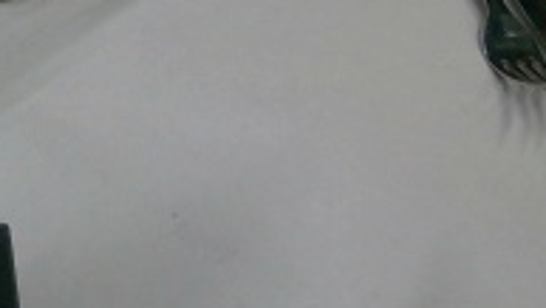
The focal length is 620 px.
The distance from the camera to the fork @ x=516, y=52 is 0.227 m.
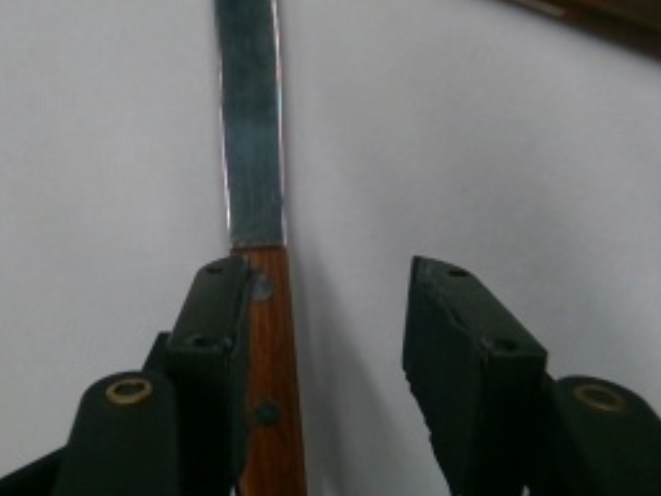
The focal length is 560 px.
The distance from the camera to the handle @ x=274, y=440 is 0.102 m.
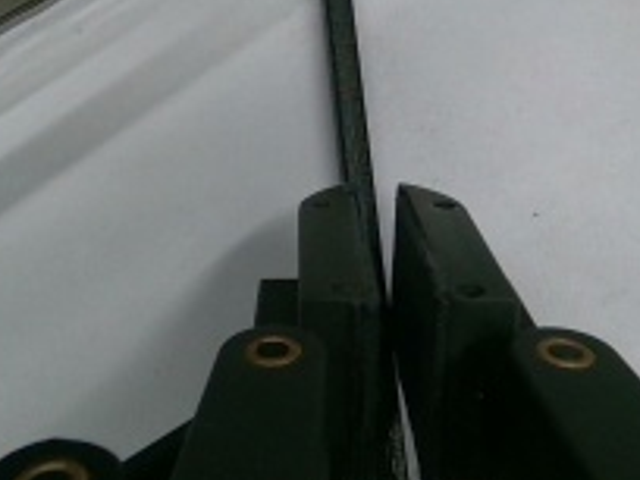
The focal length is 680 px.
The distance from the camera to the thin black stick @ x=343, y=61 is 0.129 m.
